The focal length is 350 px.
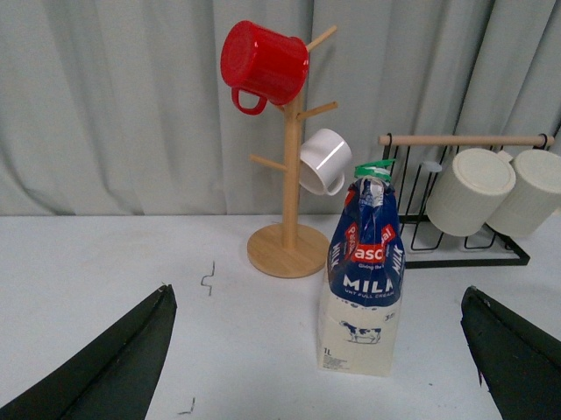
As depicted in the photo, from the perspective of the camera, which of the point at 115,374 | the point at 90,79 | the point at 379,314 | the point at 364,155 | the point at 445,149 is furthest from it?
the point at 364,155

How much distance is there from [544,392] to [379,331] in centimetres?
25.2

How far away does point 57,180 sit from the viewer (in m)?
0.562

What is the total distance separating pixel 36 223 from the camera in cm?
59.6

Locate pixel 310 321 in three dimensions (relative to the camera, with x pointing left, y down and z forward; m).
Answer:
(-0.037, 0.129, 0.424)

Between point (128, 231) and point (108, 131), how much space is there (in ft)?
0.539

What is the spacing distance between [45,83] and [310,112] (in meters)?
0.358

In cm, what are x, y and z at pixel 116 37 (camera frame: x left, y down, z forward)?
(20.6, -22.3, 43.4)

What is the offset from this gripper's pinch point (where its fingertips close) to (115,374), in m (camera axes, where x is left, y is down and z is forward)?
(0.042, 0.011, -0.031)

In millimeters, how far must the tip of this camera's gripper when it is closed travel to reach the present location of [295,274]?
384

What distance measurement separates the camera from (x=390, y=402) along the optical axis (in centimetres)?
33.9

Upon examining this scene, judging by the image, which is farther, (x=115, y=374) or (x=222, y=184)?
(x=222, y=184)

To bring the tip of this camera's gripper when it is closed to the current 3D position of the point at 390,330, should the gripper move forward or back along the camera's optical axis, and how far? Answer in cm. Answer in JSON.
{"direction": "forward", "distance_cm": 21.4}

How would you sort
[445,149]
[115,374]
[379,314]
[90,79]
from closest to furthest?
[115,374]
[379,314]
[90,79]
[445,149]

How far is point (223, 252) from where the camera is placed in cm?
53.7

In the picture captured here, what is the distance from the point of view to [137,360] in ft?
0.257

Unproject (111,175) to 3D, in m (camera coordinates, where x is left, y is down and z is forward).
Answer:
(0.274, -0.065, 0.565)

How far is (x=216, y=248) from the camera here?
54.3 cm

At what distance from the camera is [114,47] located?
440mm

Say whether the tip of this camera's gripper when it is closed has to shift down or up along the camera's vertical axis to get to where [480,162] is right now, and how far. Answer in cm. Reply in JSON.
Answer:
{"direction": "up", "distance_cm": 8.8}

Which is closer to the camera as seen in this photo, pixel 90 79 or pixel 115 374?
pixel 115 374

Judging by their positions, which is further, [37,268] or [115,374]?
[37,268]

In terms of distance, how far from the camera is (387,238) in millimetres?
270

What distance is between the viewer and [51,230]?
1.901 ft

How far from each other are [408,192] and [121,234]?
484 millimetres

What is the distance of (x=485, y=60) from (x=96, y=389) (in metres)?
0.583

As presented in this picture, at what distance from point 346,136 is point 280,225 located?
17.6 centimetres
